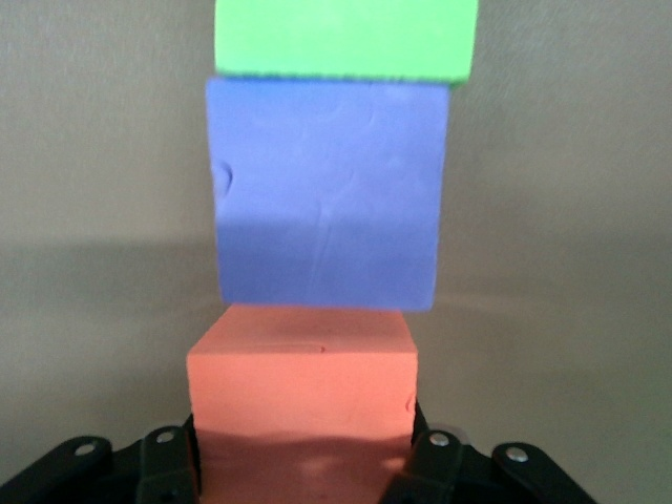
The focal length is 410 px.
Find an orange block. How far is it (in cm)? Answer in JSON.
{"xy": [301, 393], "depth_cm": 10.8}
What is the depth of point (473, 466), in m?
0.107
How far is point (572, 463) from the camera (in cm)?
18.6
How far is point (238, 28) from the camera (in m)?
0.092
